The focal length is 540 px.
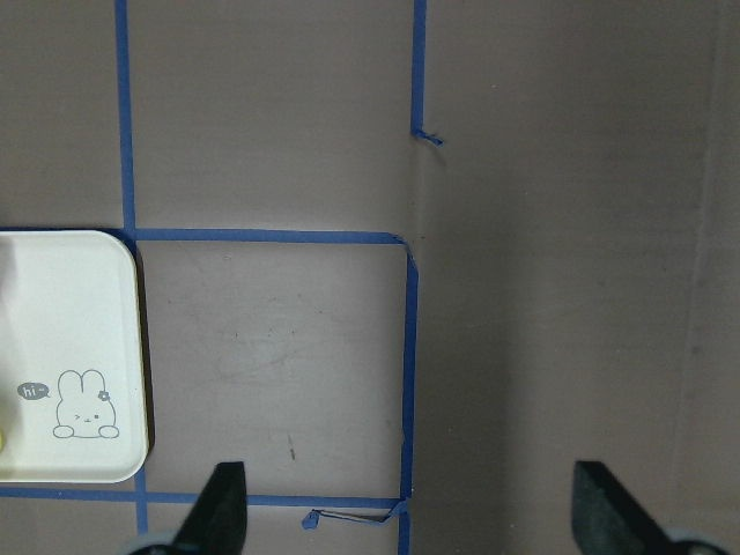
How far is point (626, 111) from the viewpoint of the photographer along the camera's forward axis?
436 millimetres

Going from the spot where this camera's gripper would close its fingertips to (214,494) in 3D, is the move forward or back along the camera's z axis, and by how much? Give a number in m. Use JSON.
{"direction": "back", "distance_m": 0.035}

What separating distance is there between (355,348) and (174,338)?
0.521ft

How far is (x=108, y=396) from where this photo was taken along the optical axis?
47.5 centimetres

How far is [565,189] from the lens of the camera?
0.445 m

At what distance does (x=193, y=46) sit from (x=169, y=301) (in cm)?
21.2

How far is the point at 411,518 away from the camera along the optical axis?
1.602 feet

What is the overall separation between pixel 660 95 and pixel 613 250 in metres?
0.130

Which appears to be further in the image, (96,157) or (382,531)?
(382,531)

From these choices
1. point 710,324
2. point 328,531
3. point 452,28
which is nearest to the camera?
point 452,28

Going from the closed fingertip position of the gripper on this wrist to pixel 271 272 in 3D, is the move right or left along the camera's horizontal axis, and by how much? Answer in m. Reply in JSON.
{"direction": "left", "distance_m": 0.100}

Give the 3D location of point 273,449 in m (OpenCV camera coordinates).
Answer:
(-0.089, 0.152, 0.481)

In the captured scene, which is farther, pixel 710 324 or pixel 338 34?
pixel 710 324

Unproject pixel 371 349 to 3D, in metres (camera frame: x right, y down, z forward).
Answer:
(-0.001, 0.061, 0.467)

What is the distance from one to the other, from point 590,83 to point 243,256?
31.9 cm

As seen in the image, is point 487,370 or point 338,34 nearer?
point 338,34

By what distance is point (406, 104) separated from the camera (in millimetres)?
438

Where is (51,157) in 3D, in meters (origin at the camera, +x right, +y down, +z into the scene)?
(-0.269, -0.102, 0.448)

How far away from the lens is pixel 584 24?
42.7 cm

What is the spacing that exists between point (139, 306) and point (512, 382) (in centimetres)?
33.1

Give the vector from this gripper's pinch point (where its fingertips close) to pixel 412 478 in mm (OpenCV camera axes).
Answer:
(23, 121, 323)

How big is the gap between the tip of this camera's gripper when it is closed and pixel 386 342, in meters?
0.306

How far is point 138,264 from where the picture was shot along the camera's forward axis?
0.460 meters

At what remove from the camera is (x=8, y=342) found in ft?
1.542

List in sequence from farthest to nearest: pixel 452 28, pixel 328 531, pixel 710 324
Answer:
pixel 328 531 > pixel 710 324 > pixel 452 28

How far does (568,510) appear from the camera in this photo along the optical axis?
0.485 m

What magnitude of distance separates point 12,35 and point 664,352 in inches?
23.90
